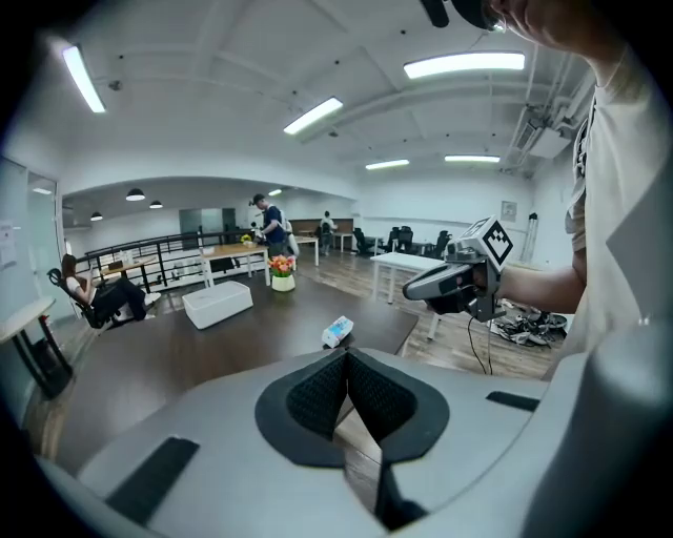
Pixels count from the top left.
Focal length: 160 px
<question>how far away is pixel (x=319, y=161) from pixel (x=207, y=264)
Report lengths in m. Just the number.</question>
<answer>4.19</answer>
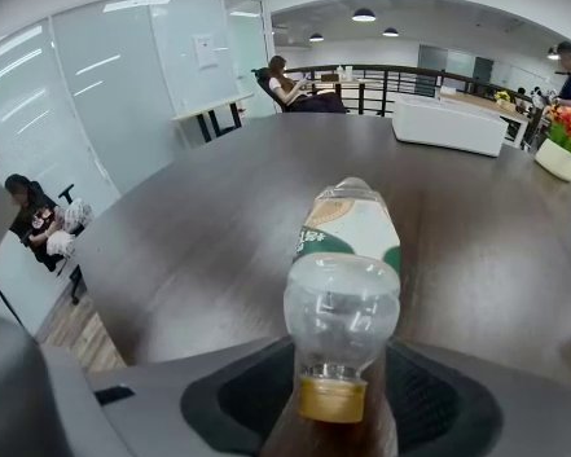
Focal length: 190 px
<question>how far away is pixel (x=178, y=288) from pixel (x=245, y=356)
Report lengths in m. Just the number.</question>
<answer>0.15</answer>
